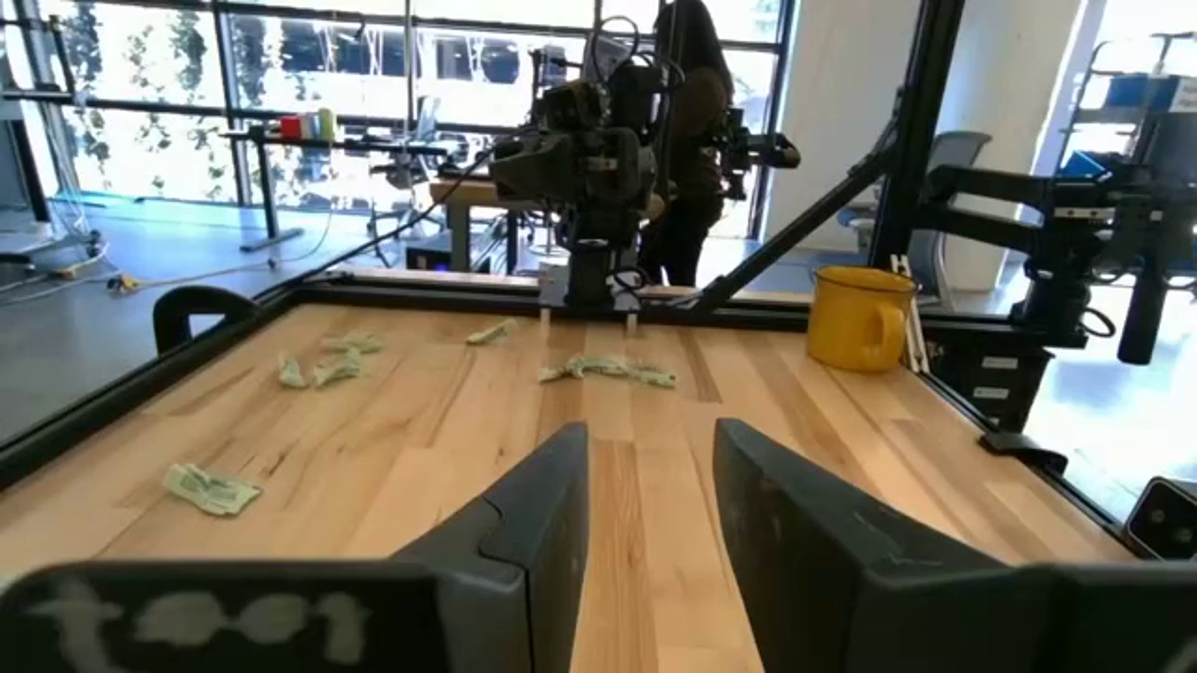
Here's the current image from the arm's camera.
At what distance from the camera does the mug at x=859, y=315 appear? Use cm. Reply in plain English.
The mug at x=859, y=315 is at a depth of 63.4 cm.
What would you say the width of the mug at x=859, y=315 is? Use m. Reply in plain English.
The estimated width of the mug at x=859, y=315 is 0.105 m.
